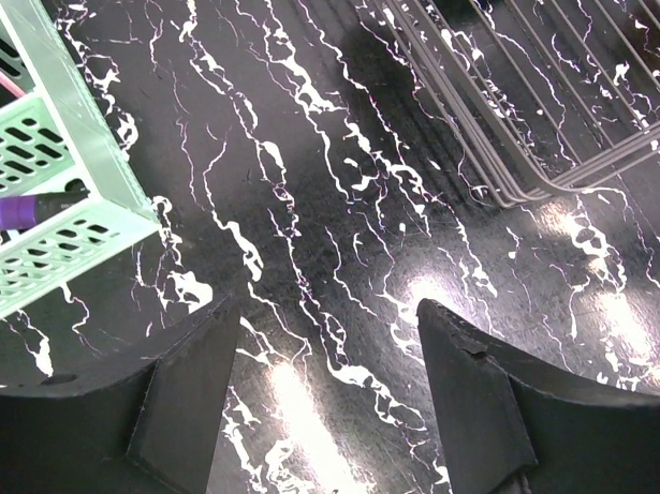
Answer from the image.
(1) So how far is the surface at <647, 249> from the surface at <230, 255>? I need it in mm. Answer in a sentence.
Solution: distance from the surface at <647, 249> to the surface at <230, 255> is roughly 336 millimeters
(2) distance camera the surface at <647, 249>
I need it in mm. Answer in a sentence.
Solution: The distance from the camera to the surface at <647, 249> is 331 millimeters.
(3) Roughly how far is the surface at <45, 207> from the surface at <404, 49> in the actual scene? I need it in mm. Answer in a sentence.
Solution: A straight line from the surface at <45, 207> to the surface at <404, 49> would be 318 millimeters long.
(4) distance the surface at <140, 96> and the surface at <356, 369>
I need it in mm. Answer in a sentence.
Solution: As the crow flies, the surface at <140, 96> to the surface at <356, 369> is 291 millimeters.
